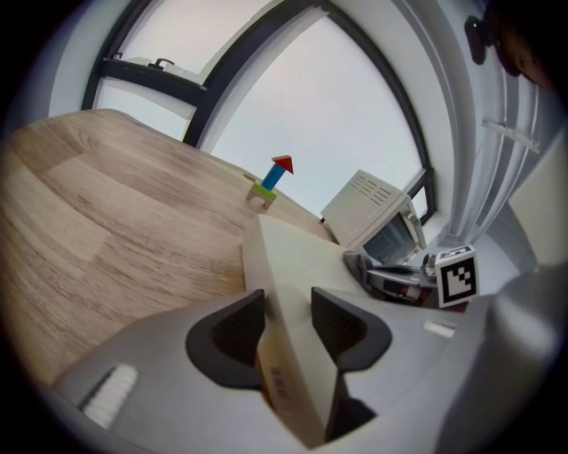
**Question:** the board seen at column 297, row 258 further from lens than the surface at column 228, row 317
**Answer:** Yes.

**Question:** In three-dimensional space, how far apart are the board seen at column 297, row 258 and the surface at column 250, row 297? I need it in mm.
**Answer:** Around 73 mm.

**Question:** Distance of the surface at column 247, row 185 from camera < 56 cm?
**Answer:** Yes.

